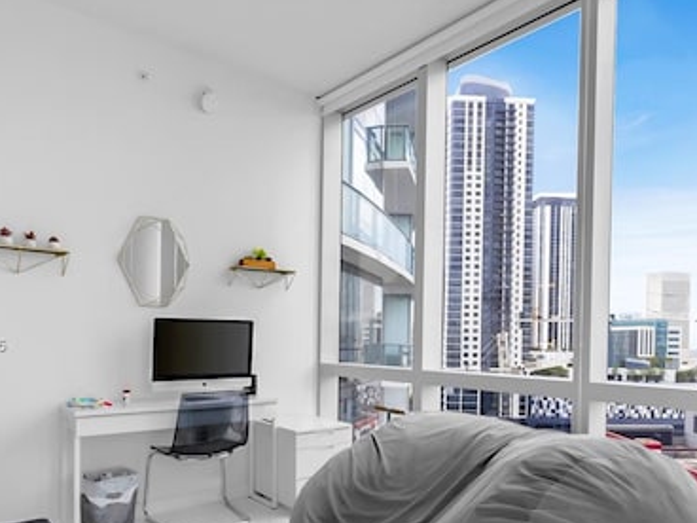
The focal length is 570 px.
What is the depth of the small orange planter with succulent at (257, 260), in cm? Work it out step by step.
Edges: (237, 263), (277, 264)
Physical size ≈ 27.7 cm
Size in pixels = √((277 − 237)² + (264 − 263)²) = 40 px
Distance from the camera = focal length × physical size ÷ size in pixels = 570 × 27.7 ÷ 40 = 394.7 cm
